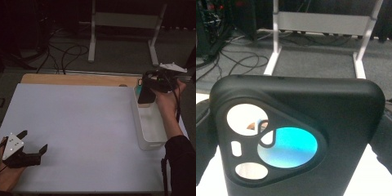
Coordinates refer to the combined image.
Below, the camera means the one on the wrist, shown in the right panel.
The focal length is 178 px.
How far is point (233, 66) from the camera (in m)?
1.589
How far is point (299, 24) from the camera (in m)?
1.480
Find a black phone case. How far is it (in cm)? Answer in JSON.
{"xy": [297, 138], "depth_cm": 8.3}
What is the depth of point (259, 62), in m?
1.628
